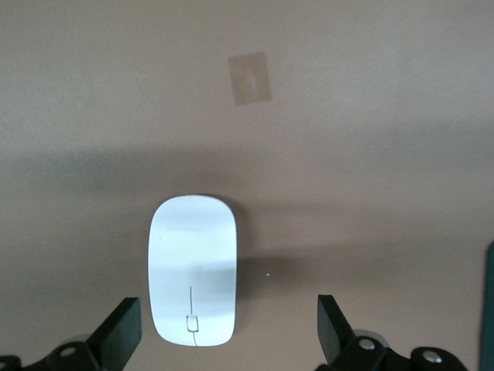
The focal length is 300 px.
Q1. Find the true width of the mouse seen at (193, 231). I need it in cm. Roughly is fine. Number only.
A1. 6

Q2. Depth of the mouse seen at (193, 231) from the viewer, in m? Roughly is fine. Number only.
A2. 0.20

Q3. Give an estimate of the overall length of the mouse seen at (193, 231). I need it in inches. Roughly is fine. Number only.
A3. 4

